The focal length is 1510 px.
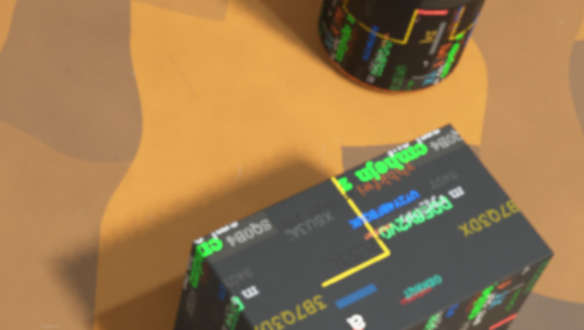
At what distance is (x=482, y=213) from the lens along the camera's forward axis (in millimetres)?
552

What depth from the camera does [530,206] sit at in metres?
0.65

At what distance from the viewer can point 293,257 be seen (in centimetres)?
52.7

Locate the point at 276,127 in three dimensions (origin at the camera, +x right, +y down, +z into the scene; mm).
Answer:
(-7, -16, 648)

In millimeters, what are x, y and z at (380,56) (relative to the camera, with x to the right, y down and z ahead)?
(37, -46, 646)

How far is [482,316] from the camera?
0.56 metres

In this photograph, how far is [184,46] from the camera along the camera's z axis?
66.4 cm

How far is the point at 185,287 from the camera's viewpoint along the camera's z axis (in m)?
0.55

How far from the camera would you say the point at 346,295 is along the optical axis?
1.714 ft

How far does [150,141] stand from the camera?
63.3 cm

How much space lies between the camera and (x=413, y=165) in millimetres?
558
